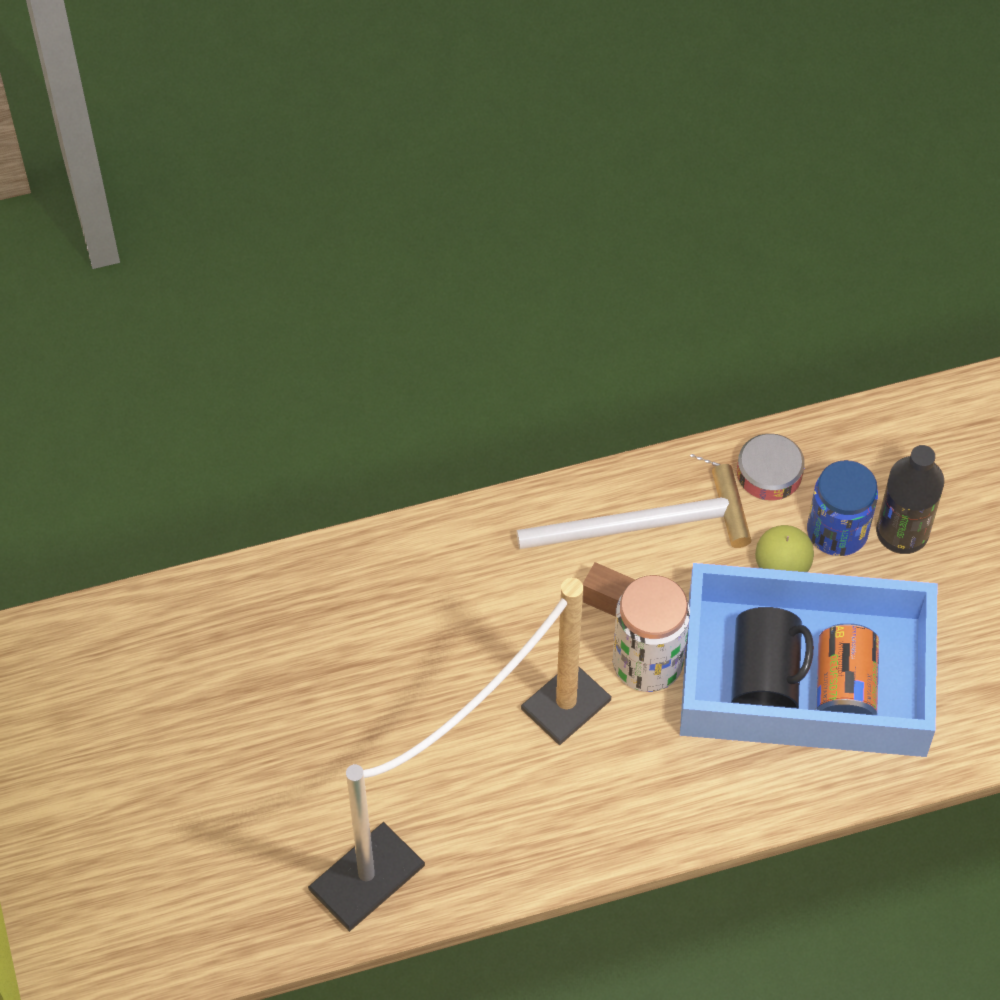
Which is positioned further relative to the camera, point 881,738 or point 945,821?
point 945,821

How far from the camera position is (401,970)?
12.691 feet

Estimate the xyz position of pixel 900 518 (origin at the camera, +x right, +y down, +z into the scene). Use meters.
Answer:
(0.497, 0.023, 3.217)

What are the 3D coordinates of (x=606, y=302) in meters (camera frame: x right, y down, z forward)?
(0.184, -0.342, 4.482)

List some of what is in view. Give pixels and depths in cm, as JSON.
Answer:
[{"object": "hammer", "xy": [653, 518], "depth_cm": 328.6}, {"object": "bottle", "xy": [910, 502], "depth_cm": 317.8}]

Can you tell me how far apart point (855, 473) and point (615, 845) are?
55.2 cm

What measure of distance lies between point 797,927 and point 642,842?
0.894 meters

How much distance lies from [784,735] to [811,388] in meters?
1.361

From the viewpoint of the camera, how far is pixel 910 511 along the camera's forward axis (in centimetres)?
319.5

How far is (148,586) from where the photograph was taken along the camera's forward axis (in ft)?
10.704

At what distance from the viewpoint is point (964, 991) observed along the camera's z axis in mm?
3852

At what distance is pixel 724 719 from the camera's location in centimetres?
310.8

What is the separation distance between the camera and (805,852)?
3.964 meters

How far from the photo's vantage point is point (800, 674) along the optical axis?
3.094 m

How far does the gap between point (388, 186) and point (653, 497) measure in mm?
1450

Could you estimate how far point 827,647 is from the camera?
3.147 meters

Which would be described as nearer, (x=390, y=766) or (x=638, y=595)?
(x=390, y=766)
